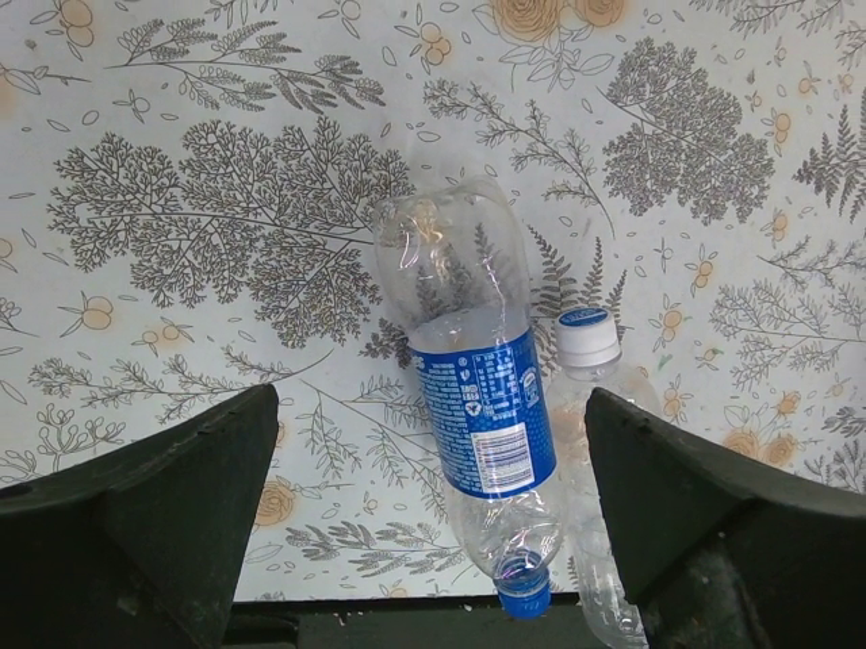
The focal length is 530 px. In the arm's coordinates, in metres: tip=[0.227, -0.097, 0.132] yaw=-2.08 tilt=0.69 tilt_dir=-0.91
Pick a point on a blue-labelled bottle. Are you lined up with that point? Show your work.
Blue-labelled bottle: at (449, 244)
Spot straight below the gripper: (355, 310)
Gap right in the image ~ 0.048 m
Gap up in the image ~ 0.033 m
Image right, in the arm's axes = (cos(yaw), sin(yaw)) = (cos(-2.08), sin(-2.08)) = (-0.487, -0.873)
Image up, in the arm's axes = (-sin(yaw), cos(yaw)) = (0.873, -0.487)
Move = gap right * image right + gap up * image up = 0.048 * (-0.487, -0.873) + 0.033 * (0.873, -0.487) = (0.005, -0.058) m
New position = tip + move = (0.227, -0.097) + (0.005, -0.058) = (0.232, -0.155) m
Distance to move = sqrt(0.005**2 + (-0.058)**2) = 0.058 m
Lined up (within 0.02 m)? 0.058 >= 0.02, so no
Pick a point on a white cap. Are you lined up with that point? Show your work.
White cap: at (587, 341)
Spot straight below the gripper: (355, 310)
Gap right in the image ~ 0.106 m
Gap up in the image ~ -0.011 m
Image right, in the arm's axes = (cos(yaw), sin(yaw)) = (cos(-2.08), sin(-2.08)) = (-0.487, -0.873)
Image up, in the arm's axes = (-sin(yaw), cos(yaw)) = (0.873, -0.487)
Move = gap right * image right + gap up * image up = 0.106 * (-0.487, -0.873) + (-0.011) * (0.873, -0.487) = (-0.061, -0.087) m
New position = tip + move = (0.227, -0.097) + (-0.061, -0.087) = (0.166, -0.184) m
Distance to move = sqrt((-0.061)**2 + (-0.087)**2) = 0.106 m
Lined up (within 0.02 m)? 0.106 >= 0.02, so no
